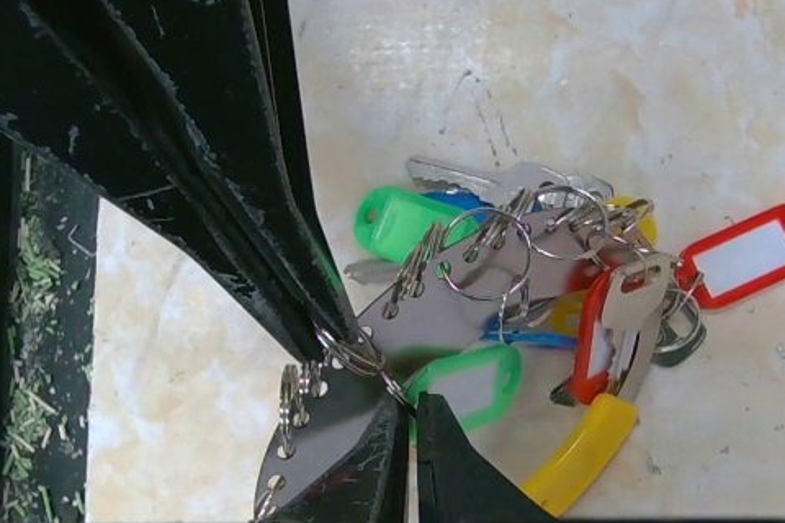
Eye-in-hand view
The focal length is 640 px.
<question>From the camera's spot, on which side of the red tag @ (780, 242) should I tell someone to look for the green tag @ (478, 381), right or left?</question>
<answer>Left</answer>
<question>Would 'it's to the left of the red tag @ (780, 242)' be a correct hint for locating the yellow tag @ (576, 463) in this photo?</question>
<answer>Yes</answer>
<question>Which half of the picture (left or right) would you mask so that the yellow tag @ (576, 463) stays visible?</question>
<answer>Left</answer>
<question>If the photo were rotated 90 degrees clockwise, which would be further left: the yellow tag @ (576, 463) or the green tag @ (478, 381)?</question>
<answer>The yellow tag</answer>
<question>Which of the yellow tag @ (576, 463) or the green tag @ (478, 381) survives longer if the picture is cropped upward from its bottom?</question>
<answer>The green tag</answer>
